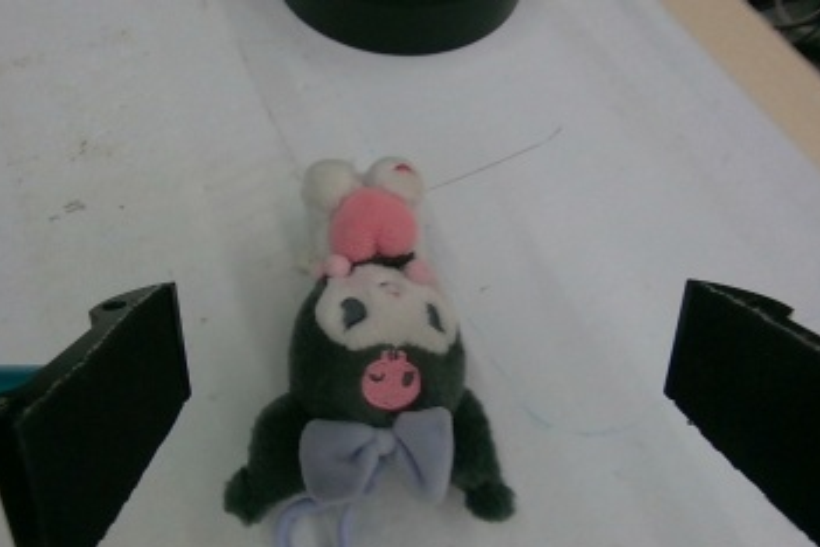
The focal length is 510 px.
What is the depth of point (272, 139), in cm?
24.7
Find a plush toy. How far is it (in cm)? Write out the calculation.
Pixel: (379, 410)
Endpoints: (308, 169), (367, 491)
Size in pixels = √((367 - 308)² + (491 - 169)²) = 327 px
Real size ≈ 10.8 cm
Distance = focal length · real size / size in pixels = 510 · 10.8 / 327 = 16.8 cm
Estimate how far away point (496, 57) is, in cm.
27.5
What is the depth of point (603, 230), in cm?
23.5
